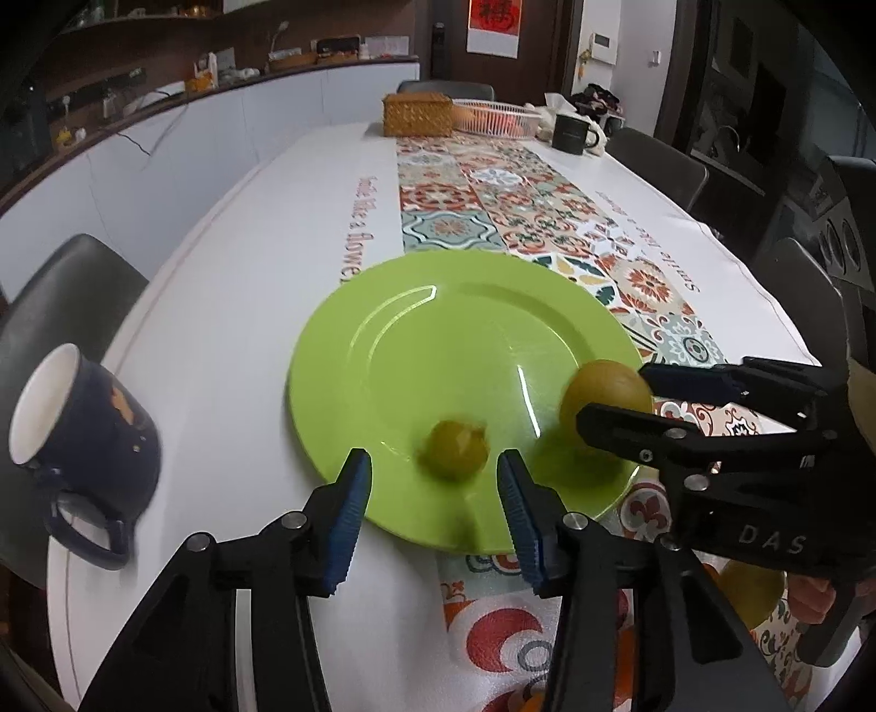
| width of the small green fruit at pixel (x=453, y=451) | 3 cm |
| sensor-to-lime green plate at pixel (x=438, y=340) distance | 22 cm |
| farther from viewpoint the wicker box at pixel (x=416, y=113) vs the large yellow-green fruit at pixel (x=605, y=392) | The wicker box |
